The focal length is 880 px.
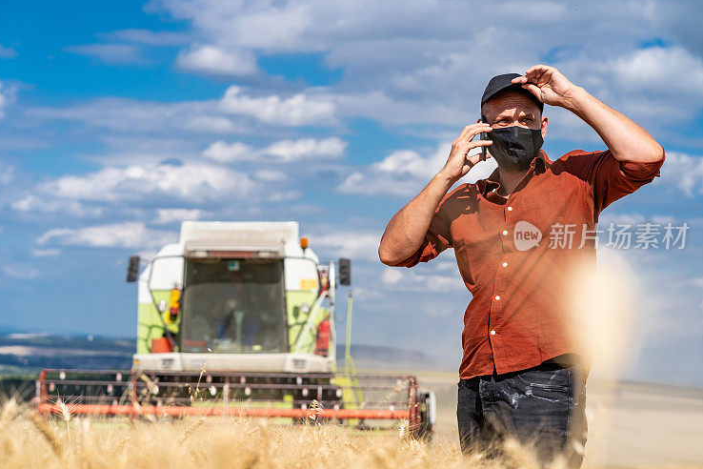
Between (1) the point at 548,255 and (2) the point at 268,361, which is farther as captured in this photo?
(2) the point at 268,361

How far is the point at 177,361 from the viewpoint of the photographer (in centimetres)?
1340

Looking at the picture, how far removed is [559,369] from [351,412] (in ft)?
23.9

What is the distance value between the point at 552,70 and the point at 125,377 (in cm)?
1030

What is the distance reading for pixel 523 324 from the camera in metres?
3.52

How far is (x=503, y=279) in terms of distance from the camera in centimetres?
362

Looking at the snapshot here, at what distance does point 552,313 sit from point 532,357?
20cm

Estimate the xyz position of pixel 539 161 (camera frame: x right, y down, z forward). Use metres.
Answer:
(0.81, -0.31, 3.80)

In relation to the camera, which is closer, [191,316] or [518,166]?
[518,166]

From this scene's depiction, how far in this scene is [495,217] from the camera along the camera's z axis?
12.3 ft

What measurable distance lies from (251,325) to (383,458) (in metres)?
11.7

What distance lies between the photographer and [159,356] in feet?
43.9

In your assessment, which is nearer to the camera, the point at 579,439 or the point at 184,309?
the point at 579,439

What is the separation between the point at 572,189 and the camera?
12.0ft

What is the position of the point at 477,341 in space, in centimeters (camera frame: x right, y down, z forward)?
(53, 45, 367)

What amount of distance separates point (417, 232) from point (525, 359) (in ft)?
2.30

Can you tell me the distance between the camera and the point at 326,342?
46.6 feet

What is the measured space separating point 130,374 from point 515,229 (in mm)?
8379

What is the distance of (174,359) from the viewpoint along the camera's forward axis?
13388 mm

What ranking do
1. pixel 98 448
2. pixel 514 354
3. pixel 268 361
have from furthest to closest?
pixel 268 361, pixel 514 354, pixel 98 448

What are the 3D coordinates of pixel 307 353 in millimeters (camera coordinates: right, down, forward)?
(-708, 1895, 14007)

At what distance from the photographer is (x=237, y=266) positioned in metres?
14.3

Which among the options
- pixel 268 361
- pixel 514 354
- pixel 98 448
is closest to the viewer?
pixel 98 448
